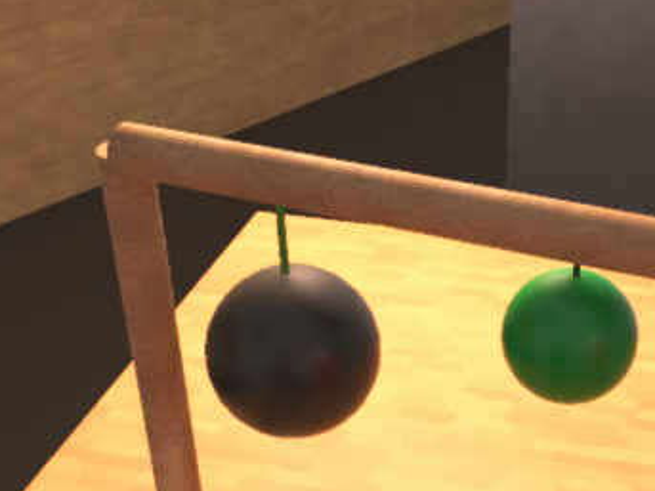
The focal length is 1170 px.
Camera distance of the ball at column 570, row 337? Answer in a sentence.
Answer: Looking through the camera, the ball at column 570, row 337 is about 0.363 meters away.
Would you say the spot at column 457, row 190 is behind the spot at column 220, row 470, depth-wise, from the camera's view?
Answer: No
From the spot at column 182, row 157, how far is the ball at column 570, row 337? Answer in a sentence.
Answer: Going straight from the spot at column 182, row 157 to the ball at column 570, row 337 covers 0.151 meters.
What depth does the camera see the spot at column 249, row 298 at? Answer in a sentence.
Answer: The spot at column 249, row 298 appears at a camera distance of 0.427 meters.
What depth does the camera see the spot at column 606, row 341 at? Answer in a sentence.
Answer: The photo places the spot at column 606, row 341 at a depth of 0.364 meters.
